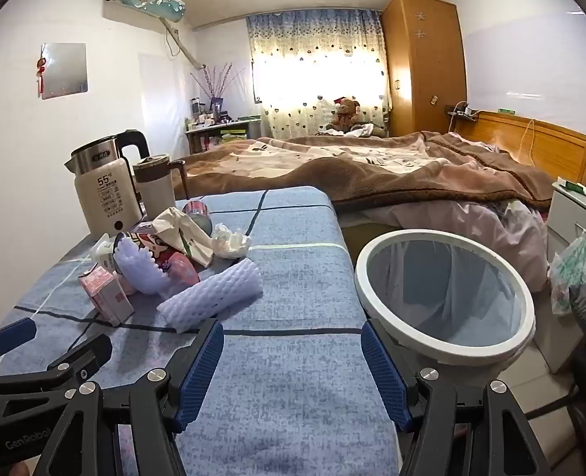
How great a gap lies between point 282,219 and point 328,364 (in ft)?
0.956

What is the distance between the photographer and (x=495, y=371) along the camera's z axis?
0.160 metres

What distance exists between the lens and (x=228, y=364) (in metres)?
0.185

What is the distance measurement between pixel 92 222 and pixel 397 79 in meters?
2.599

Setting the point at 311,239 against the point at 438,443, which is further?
the point at 311,239

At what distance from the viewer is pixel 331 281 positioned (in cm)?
27.6

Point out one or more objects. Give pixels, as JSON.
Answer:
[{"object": "white-rimmed bin", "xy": [446, 342]}]

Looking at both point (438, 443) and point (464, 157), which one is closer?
point (438, 443)

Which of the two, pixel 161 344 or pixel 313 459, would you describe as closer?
pixel 313 459

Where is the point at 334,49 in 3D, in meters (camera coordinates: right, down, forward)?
(0.457, -2.094, 2.228)

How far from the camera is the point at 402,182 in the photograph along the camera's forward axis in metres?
0.687

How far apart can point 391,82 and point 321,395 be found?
286.2cm

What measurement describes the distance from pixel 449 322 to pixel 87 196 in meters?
0.739

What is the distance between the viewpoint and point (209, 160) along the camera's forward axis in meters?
1.255

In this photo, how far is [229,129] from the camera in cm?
248.0

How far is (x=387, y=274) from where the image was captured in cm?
36.1

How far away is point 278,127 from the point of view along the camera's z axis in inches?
105.82

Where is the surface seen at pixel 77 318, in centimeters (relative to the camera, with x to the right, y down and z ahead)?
(-27.9, 9.6, 23.0)
